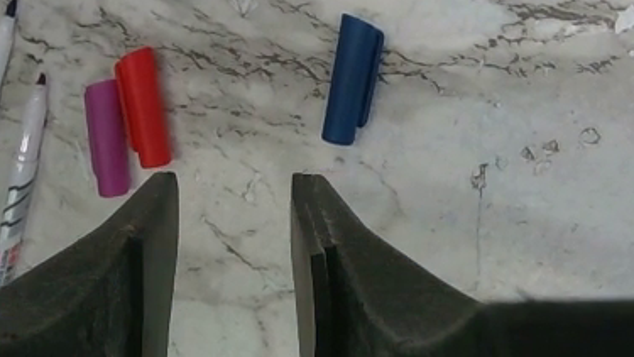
The longest measurement of the blue cap near 355,80 is around 0.040 meters.
The estimated width of the blue cap near 355,80 is 0.014 meters.
From where the picture was taken, the red cap near 146,109 is about 0.231 meters away.
